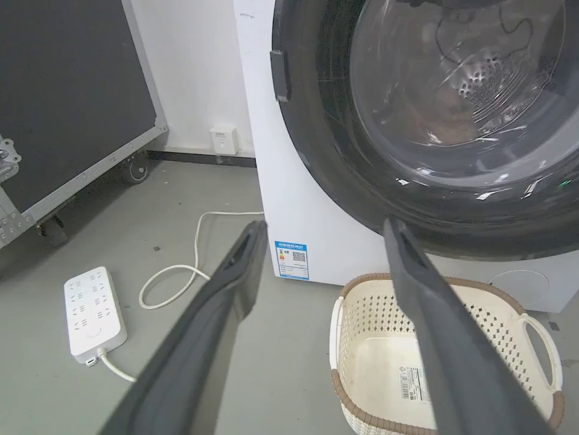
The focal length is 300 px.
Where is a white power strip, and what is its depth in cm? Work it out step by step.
Location: (93, 315)
Opposite edges: (67, 324), (119, 309)
Size in pixels = √((119 - 67)² + (324 - 309)²) = 54 px
Real size ≈ 10.7 cm
Distance = focal length · real size / size in pixels = 300 · 10.7 / 54 = 59.4 cm
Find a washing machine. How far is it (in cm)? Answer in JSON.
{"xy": [496, 119], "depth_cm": 42.8}
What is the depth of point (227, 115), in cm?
110.2
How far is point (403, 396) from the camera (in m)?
0.50
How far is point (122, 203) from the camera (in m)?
1.02
